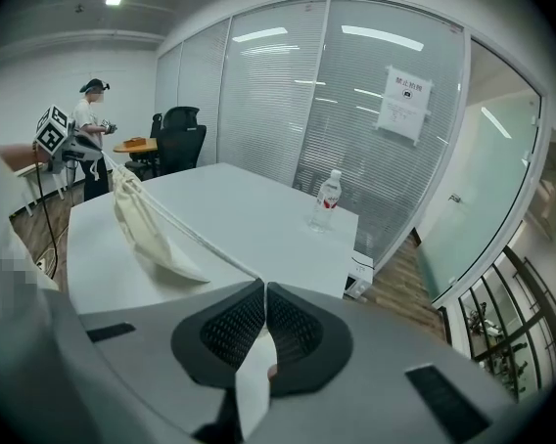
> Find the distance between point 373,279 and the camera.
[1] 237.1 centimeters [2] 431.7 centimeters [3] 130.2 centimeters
[3]
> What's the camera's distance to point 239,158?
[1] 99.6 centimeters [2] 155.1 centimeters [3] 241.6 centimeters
[2]
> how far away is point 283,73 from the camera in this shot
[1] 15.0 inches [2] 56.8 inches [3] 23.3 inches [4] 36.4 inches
[4]
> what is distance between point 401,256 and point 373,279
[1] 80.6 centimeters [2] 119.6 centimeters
[1]
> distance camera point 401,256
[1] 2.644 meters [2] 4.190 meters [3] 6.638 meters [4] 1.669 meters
[4]
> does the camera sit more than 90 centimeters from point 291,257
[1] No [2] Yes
[1]
